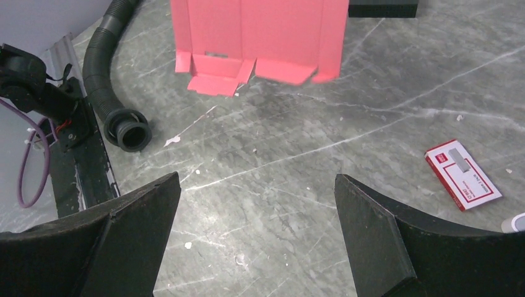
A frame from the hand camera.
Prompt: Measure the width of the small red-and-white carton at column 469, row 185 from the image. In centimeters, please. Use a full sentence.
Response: A gripper closing on the small red-and-white carton at column 469, row 185 needs an opening of about 4.2 centimeters.

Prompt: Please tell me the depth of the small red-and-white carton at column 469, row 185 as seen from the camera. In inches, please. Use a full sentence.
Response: The small red-and-white carton at column 469, row 185 is at a depth of 11.0 inches.

